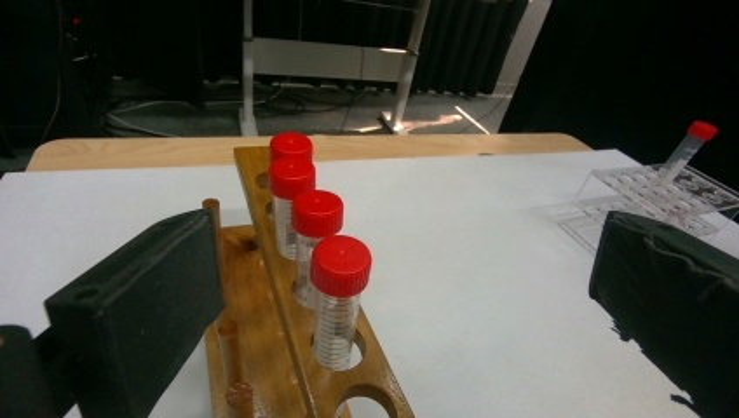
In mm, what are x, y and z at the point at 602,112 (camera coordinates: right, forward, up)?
(800, 1294, 336)

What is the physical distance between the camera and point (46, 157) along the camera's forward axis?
37.7 cm

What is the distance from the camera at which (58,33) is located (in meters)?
1.041

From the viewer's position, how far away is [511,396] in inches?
9.63

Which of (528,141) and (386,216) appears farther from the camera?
(528,141)

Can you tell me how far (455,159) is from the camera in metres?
0.495

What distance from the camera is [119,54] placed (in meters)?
1.683

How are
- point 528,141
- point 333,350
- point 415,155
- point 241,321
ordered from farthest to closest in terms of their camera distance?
point 528,141
point 415,155
point 241,321
point 333,350

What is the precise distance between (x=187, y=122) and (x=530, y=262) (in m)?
1.688

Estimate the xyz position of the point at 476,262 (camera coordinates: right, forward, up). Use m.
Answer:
(0.097, 0.343, -0.048)

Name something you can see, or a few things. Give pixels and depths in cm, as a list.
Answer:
- red-capped tubes (338, 302): 13.3 cm
- wooden rack (271, 366): 21.5 cm

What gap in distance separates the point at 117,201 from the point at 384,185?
0.820 feet

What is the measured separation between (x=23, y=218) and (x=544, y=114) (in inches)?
63.04

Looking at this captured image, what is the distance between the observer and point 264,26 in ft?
5.932

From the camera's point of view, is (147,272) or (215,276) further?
(215,276)

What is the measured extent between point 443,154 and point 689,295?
19.53 inches

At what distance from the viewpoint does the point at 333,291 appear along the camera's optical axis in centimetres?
12.8

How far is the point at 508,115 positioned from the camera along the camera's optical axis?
159.9 cm
